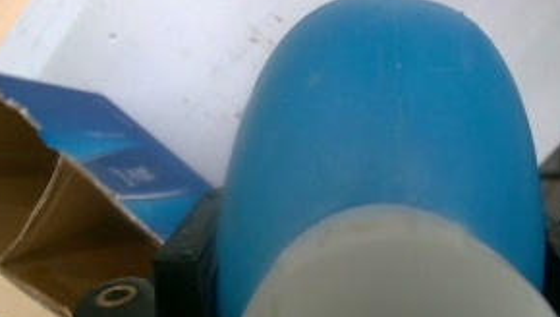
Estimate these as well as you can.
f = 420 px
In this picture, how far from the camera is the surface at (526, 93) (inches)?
Approx. 15.4 in

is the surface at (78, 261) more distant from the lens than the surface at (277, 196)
Yes

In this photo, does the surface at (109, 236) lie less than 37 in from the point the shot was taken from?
Yes

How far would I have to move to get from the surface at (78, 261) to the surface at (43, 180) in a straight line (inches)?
Approx. 4.7 in

